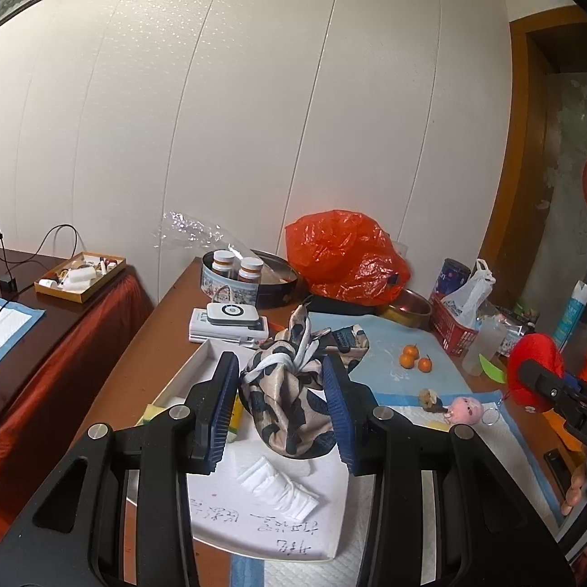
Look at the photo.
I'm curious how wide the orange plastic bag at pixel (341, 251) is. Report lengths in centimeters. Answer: ~24.0 cm
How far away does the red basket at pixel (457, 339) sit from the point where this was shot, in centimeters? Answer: ~61.8 cm
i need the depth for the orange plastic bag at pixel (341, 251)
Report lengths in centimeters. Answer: ~64.3 cm
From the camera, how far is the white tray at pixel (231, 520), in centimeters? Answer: ~22.6 cm
